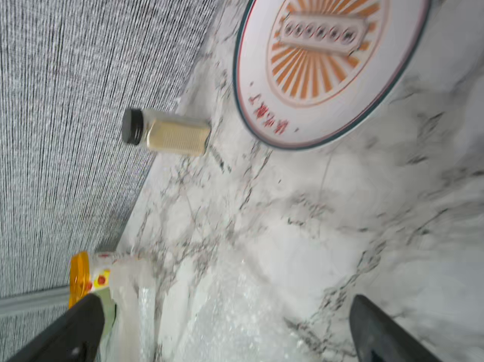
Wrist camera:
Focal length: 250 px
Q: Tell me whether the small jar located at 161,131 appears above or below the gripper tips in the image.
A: above
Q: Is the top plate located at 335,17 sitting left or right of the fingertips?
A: right
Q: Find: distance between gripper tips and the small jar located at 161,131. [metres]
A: around 0.244m
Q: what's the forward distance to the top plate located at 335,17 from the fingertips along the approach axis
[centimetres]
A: around 17.2cm
